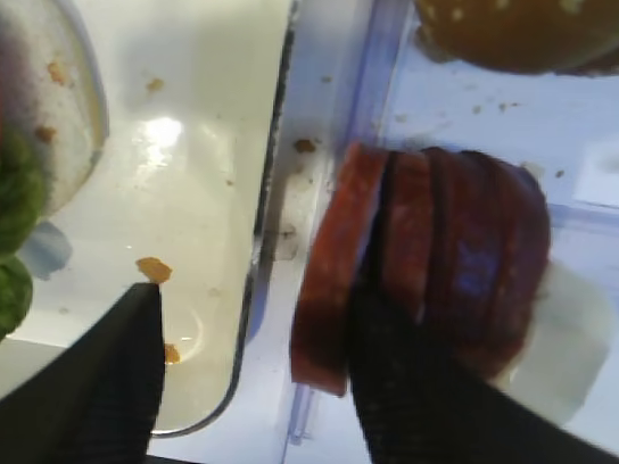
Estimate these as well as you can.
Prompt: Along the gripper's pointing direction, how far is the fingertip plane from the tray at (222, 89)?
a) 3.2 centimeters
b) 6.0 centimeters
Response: b

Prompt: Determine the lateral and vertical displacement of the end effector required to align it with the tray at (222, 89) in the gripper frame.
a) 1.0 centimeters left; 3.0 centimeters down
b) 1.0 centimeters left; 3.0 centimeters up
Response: b

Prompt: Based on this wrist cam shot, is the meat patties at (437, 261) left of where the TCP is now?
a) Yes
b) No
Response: b

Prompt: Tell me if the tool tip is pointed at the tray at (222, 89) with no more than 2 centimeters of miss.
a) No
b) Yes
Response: a

